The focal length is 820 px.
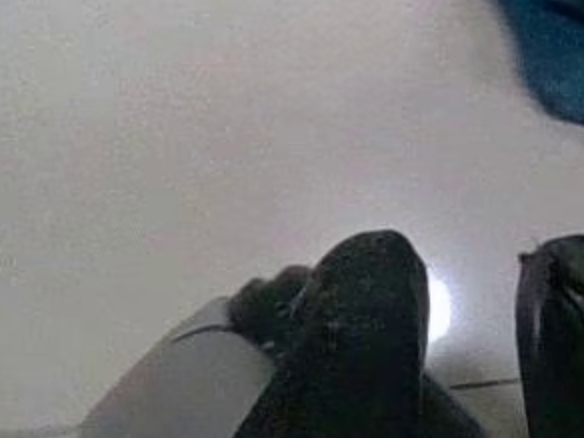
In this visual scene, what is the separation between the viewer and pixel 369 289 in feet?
0.259

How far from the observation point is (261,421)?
0.067 metres

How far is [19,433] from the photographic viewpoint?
54.0 centimetres

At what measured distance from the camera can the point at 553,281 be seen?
0.271ft

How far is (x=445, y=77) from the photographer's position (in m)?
0.508

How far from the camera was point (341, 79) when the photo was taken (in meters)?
0.527

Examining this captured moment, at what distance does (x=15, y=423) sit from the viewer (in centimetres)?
54.2

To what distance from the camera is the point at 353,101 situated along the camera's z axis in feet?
1.714
